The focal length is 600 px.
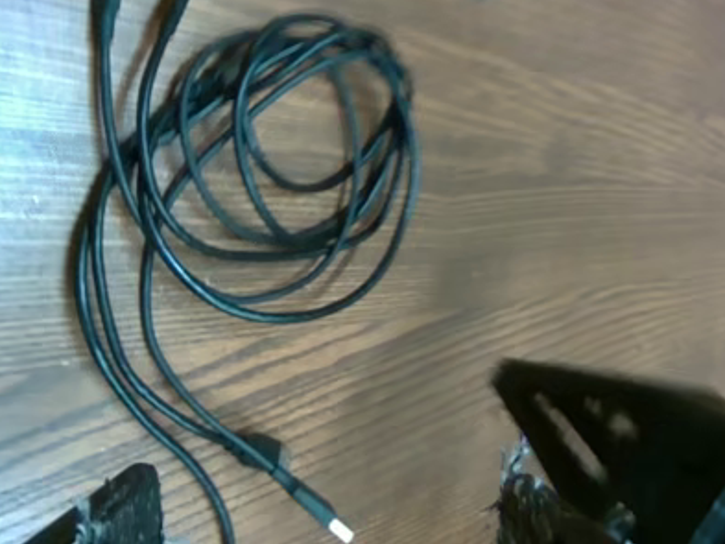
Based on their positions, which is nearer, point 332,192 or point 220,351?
point 220,351

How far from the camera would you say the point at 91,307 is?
237 mm

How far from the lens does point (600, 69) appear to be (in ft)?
1.58

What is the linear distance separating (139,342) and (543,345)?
0.32 meters

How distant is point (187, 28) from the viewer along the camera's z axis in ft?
0.83

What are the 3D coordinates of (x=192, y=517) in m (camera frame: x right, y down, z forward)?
(-0.080, 0.115, 0.274)

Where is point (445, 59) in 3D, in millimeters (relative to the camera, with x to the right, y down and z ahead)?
(49, -126, 363)

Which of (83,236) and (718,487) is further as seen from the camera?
(83,236)

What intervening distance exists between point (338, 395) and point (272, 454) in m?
0.05

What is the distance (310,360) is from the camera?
1.028 feet

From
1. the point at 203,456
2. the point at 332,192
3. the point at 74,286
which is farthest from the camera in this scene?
the point at 332,192

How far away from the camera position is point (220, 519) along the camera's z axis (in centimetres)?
28.3

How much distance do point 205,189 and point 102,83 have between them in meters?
0.06

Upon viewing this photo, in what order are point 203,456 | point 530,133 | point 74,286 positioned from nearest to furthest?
point 74,286
point 203,456
point 530,133

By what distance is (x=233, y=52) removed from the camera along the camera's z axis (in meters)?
0.27

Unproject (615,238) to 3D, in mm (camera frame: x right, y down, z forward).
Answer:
(217, -28, 523)

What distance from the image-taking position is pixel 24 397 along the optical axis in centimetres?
22.3

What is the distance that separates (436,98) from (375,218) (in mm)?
86

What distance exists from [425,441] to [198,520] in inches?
6.15

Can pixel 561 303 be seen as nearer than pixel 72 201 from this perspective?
No

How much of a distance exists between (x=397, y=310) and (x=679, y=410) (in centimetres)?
16.5

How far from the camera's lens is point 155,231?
0.25 meters

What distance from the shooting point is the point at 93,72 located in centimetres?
23.1
